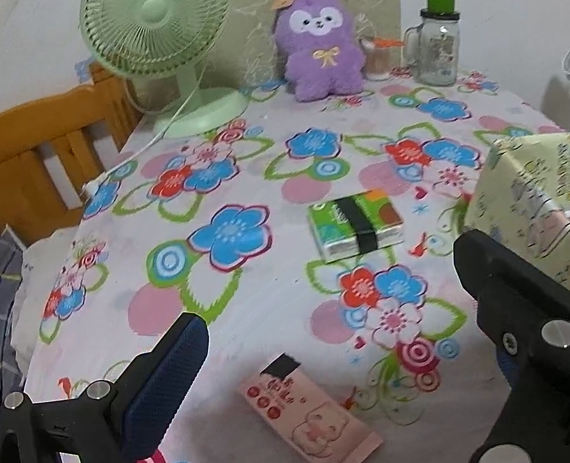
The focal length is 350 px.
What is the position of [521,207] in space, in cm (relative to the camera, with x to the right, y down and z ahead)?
(15.1, -1.5, 18.7)

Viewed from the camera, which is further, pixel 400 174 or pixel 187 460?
pixel 400 174

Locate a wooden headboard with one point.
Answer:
(16, 160)

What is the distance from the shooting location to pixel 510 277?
68 millimetres

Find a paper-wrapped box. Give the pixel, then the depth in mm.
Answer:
(516, 183), 191 mm

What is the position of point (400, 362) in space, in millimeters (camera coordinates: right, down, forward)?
(75, 89, 215)

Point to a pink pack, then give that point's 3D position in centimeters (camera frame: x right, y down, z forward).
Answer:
(309, 422), at (1.0, 11.5, 18.9)

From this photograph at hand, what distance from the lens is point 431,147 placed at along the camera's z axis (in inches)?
15.68

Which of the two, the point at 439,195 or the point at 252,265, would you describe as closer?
the point at 252,265

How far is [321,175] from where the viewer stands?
0.389m

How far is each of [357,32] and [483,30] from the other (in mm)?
300

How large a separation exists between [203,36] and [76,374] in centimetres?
42.9

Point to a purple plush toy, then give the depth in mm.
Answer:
(318,45), 513 mm

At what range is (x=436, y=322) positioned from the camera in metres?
0.230

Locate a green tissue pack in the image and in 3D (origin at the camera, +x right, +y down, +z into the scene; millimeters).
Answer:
(355, 231), at (57, 0, 281)

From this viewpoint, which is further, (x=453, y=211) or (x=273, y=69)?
(x=273, y=69)

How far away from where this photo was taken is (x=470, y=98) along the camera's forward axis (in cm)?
49.7

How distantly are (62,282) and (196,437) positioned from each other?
0.778 feet

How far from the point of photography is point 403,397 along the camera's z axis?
0.196 m

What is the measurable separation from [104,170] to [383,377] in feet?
2.489

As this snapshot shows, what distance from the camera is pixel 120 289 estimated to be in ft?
1.017

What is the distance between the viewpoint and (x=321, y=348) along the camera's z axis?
236 mm

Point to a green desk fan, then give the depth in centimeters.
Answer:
(155, 12), 36.0 centimeters
